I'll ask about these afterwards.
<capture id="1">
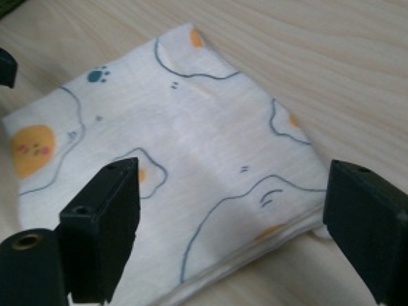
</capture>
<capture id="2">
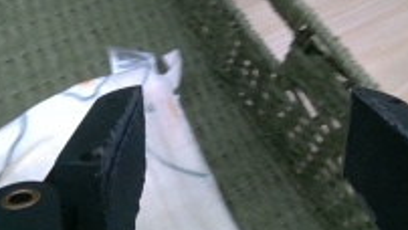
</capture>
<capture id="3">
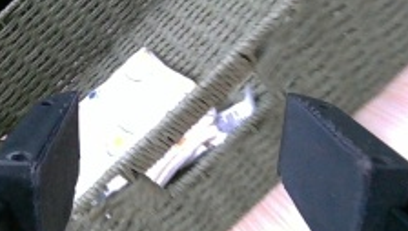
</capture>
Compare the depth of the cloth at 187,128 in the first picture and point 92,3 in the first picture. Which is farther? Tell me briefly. Point 92,3 in the first picture is the more distant one.
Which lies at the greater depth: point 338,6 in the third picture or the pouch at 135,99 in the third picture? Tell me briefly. The pouch at 135,99 in the third picture, I'd say.
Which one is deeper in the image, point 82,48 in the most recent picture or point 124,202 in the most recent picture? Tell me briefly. point 82,48 in the most recent picture
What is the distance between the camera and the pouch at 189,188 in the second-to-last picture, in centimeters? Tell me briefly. Depth: 25.6 centimetres.
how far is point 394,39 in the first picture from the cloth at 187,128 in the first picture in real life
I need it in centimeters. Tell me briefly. Straight line: 13.6 centimetres.
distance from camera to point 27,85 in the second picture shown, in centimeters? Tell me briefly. Around 28.5 centimetres.
